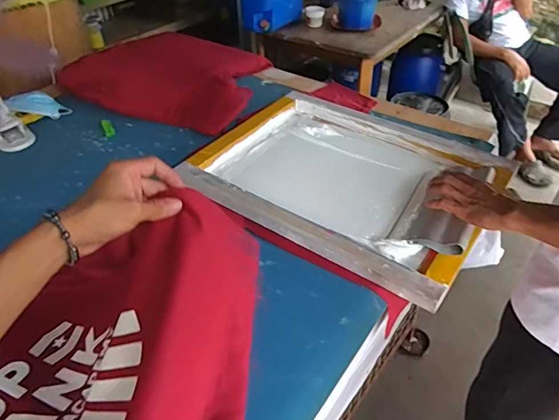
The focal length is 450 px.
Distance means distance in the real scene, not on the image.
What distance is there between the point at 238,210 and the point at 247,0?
1578 mm

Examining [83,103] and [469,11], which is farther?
[469,11]

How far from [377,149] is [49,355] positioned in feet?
2.620

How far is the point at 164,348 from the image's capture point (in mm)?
395

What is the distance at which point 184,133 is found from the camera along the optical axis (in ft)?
3.796

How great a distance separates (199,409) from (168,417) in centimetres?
2.7

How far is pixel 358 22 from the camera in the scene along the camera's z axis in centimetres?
210.8

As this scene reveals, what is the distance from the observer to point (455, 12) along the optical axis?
7.473ft

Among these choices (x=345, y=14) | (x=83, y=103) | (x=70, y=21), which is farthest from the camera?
(x=345, y=14)

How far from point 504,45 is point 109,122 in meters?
2.022

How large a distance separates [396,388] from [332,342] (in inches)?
35.56

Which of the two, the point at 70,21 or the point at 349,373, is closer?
the point at 349,373

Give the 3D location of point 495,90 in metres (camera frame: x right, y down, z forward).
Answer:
(1.051, -0.583, 2.172)

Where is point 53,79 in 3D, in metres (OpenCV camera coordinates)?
(-0.689, -0.396, 1.359)

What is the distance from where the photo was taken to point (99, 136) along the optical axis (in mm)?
1132

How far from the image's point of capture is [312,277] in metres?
0.790

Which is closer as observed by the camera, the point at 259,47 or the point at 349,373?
the point at 349,373

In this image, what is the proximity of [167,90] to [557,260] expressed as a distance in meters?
1.007

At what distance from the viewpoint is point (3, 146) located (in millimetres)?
1124

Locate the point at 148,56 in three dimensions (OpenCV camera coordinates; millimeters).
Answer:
(-382, -449, 1305)

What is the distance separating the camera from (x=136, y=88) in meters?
1.231

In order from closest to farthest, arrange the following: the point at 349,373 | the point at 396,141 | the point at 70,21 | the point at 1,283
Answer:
the point at 1,283, the point at 349,373, the point at 396,141, the point at 70,21

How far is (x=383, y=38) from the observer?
202.6 centimetres
